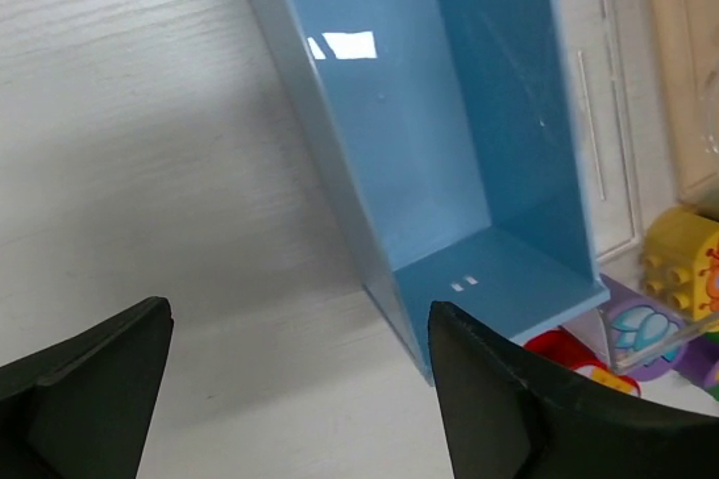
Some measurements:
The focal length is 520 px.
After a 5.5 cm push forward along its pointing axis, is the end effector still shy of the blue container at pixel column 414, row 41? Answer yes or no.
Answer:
Yes
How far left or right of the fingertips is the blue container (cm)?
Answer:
Right 4.5 cm
